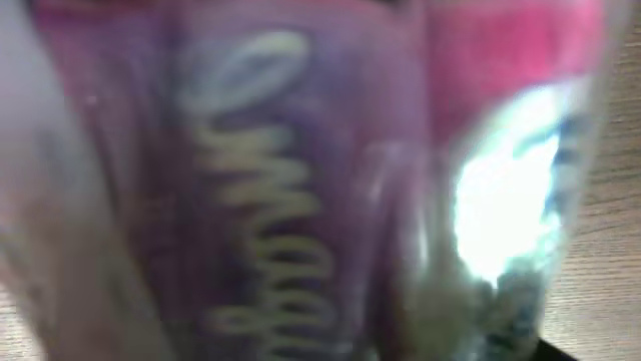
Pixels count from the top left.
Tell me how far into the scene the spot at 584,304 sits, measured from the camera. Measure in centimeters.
13 cm
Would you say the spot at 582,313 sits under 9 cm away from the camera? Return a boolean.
false
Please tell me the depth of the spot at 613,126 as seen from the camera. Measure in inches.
4 in
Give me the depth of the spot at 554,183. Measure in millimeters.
103 mm
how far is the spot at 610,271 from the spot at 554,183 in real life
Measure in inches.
2 in
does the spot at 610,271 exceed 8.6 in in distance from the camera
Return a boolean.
false
